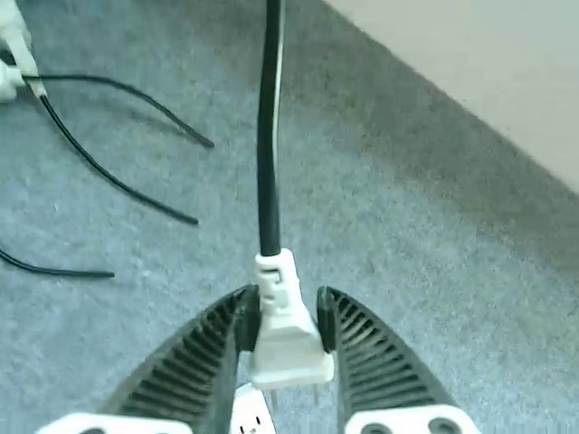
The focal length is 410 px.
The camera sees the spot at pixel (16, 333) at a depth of 10in.
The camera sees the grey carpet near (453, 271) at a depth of 15in.
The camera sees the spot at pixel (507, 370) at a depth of 15in.
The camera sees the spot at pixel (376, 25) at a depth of 14in.
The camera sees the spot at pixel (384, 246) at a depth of 14in.
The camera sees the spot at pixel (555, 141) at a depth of 16in.
